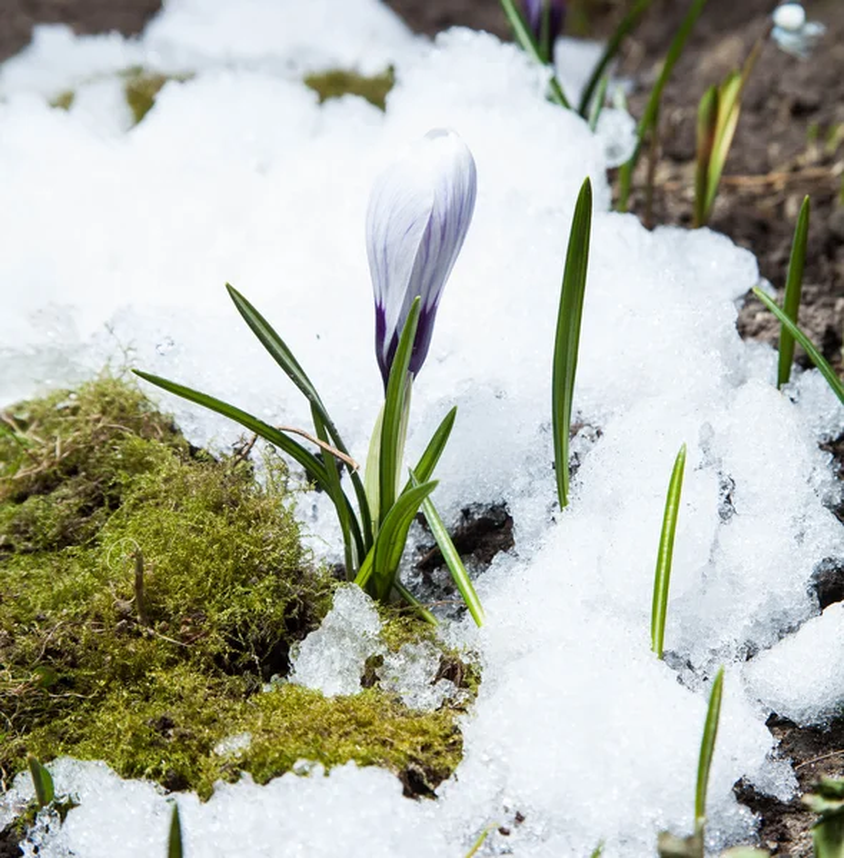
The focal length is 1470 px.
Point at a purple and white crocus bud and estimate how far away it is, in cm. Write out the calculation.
Pixel: (418, 238)
Edge pixels: (384, 381), (441, 129)
Size in the image = √((441 − 384)² + (381 − 129)²) = 258 px
Real size ≈ 4.1 cm
Distance = focal length × real size ÷ size in the image = 1470 × 4.1 ÷ 258 = 23.4 cm
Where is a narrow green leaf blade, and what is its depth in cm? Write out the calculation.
Pixel: (571, 333)
Edge pixels: (560, 505), (588, 179)
Size in the image = √((588 − 560)² + (505 − 179)²) = 327 px
Real size ≈ 5.8 cm
Distance = focal length × real size ÷ size in the image = 1470 × 5.8 ÷ 327 = 26.1 cm
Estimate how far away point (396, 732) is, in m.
0.242
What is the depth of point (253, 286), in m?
0.333
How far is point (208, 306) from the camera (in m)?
0.329
